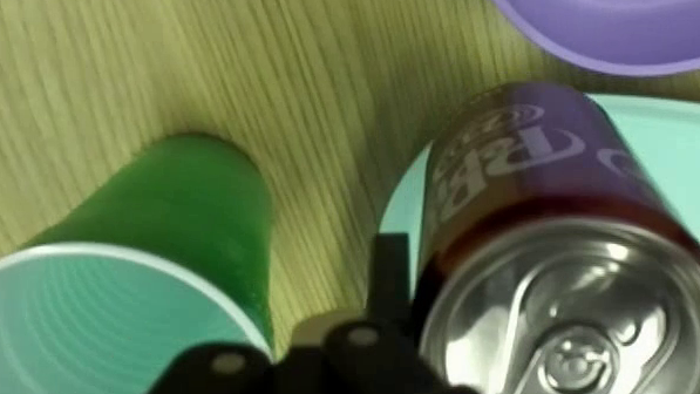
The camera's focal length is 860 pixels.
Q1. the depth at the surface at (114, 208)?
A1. Roughly 23.8 cm.

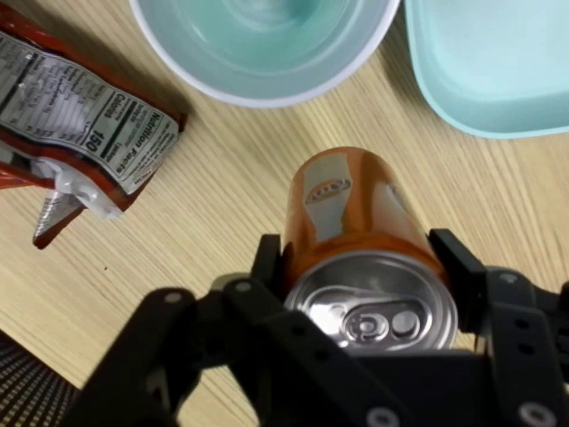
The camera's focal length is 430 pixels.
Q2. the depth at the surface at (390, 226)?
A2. Roughly 13.8 cm.

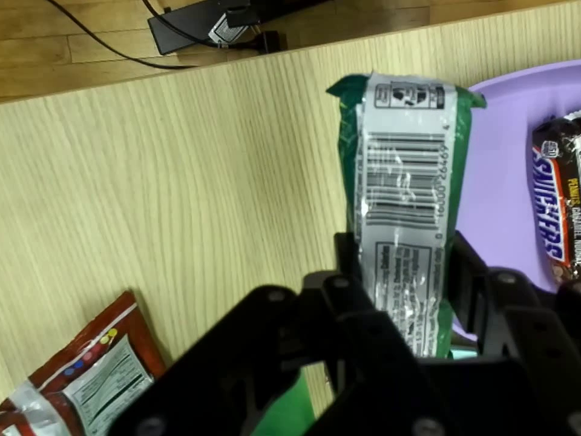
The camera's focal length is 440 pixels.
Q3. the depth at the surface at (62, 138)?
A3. Roughly 29.8 cm.

